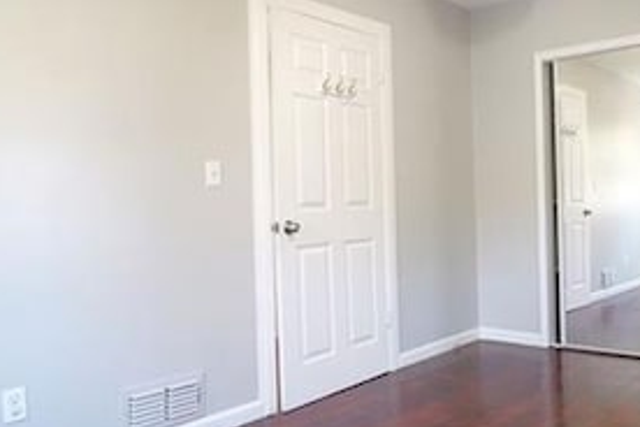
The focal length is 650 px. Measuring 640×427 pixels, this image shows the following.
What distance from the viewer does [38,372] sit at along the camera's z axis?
2.84 meters

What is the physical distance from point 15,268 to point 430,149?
2618 millimetres

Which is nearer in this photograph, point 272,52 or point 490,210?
point 272,52

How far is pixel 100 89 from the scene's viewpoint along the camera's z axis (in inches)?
118

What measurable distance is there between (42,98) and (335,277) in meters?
1.74

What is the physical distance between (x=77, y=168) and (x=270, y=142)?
96cm

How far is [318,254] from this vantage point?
380cm

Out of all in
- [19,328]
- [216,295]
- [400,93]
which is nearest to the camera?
[19,328]

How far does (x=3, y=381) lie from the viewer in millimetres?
2763

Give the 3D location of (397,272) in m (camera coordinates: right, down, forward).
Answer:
(0.53, 0.38, 4.23)

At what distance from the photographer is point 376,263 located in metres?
4.12

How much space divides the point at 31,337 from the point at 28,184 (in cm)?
58

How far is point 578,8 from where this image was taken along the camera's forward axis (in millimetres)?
4167

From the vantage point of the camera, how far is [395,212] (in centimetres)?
422

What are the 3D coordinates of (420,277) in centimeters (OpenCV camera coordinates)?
(71, 43, 440)

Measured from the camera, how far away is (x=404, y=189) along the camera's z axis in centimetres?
430

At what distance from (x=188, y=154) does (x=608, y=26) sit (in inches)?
109

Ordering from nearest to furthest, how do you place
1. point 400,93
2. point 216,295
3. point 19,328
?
point 19,328 < point 216,295 < point 400,93

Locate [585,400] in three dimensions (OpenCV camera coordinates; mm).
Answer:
(1400, 987, 3235)

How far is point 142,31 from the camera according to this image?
10.2 feet

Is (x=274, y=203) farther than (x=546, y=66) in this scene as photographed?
No

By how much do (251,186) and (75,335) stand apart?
104cm

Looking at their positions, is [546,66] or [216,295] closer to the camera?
[216,295]
